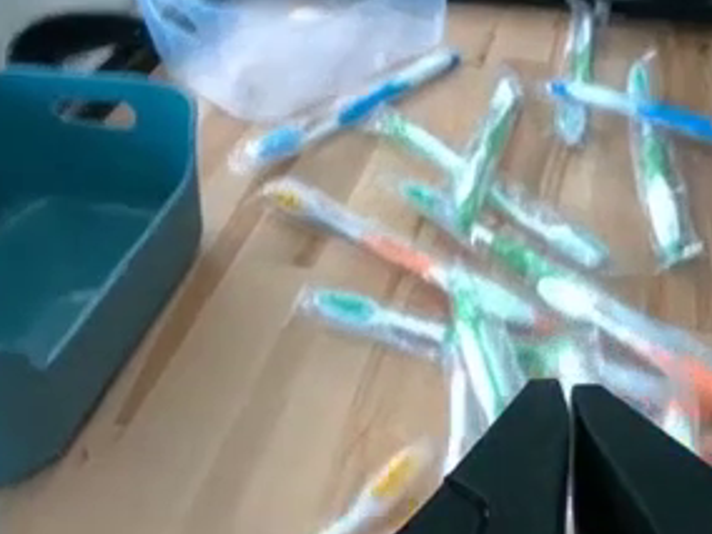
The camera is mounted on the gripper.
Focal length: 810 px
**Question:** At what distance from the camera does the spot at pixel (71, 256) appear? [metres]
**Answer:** 0.457 metres

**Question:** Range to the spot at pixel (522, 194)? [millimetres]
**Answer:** 453 millimetres

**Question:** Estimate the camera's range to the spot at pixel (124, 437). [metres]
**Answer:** 0.361 metres

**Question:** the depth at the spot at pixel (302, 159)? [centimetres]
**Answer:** 50.9 centimetres

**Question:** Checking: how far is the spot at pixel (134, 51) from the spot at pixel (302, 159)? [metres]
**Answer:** 0.171 metres

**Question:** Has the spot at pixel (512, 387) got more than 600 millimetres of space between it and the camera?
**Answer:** no

